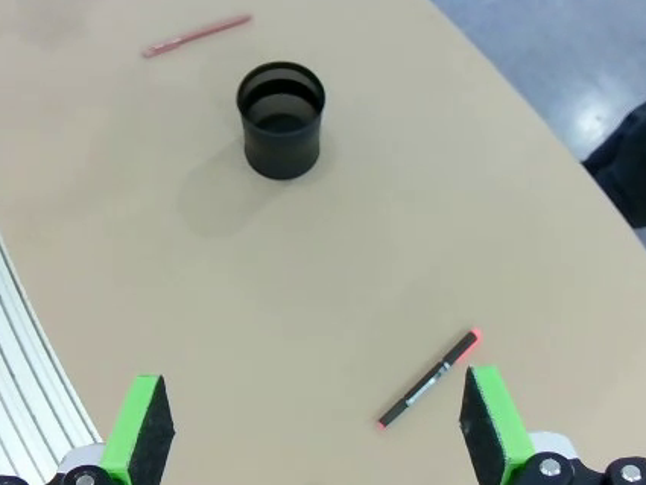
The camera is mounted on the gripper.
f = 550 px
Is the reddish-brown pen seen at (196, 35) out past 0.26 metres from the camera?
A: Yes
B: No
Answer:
A
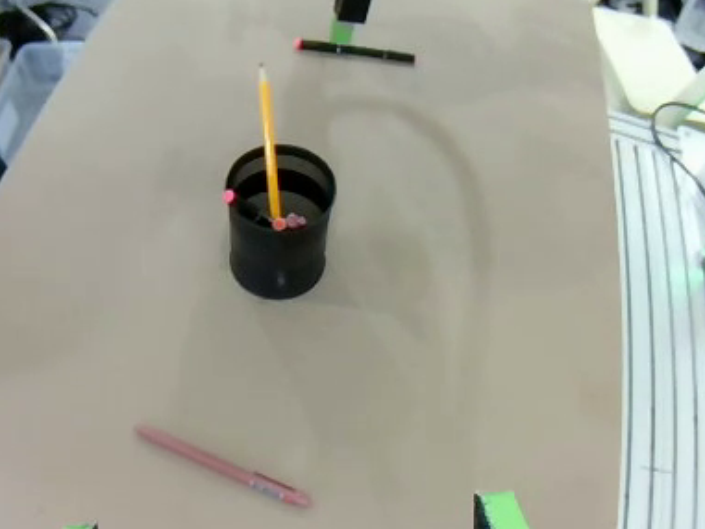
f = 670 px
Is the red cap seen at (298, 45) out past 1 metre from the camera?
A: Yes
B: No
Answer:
B
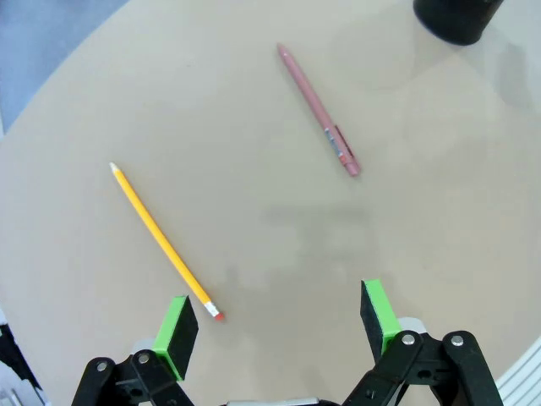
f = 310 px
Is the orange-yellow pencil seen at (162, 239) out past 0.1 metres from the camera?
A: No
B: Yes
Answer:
B
